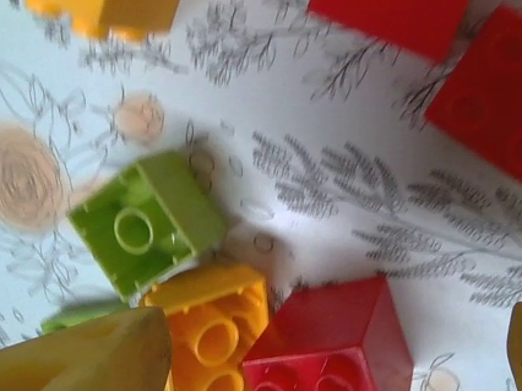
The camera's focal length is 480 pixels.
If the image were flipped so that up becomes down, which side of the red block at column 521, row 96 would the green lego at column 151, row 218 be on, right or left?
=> Left
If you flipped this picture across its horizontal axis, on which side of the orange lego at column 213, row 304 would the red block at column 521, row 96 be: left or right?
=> Right
